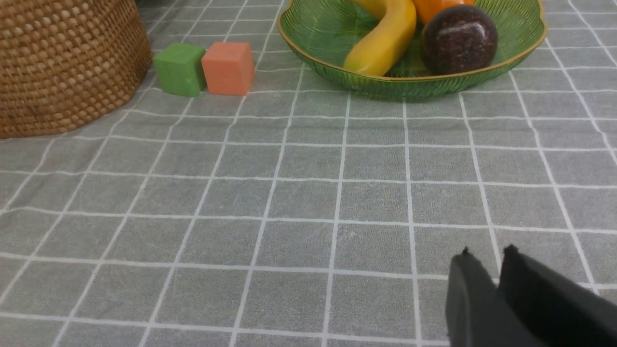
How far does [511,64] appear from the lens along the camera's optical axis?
362mm

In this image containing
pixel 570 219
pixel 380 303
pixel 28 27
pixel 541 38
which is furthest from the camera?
pixel 541 38

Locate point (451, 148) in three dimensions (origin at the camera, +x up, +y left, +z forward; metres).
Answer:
(0.025, -0.102, 0.333)

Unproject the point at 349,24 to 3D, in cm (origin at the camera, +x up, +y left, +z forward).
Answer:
(17.9, -3.6, 49.8)

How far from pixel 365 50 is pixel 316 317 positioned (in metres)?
0.24

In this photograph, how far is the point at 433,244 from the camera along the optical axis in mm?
270

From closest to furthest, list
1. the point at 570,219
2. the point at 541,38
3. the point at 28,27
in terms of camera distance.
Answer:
the point at 570,219, the point at 28,27, the point at 541,38

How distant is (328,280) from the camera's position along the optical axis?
0.26 meters

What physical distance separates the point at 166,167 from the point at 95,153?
70mm

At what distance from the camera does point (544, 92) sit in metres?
0.38

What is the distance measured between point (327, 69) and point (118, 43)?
0.624ft

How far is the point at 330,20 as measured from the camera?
496mm

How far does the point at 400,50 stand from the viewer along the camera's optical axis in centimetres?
40.5

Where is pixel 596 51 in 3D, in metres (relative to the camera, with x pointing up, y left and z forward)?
(0.124, -0.267, 0.419)

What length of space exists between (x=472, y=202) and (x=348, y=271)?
3.92 inches

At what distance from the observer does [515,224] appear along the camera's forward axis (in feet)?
0.91

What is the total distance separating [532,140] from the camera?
1.096 ft

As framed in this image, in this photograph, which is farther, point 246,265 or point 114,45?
point 114,45

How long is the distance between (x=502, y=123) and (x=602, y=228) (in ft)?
0.37

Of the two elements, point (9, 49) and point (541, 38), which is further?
point (541, 38)

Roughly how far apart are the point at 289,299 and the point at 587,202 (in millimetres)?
202

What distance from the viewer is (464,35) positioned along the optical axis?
355mm

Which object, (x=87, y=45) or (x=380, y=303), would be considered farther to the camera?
(x=87, y=45)
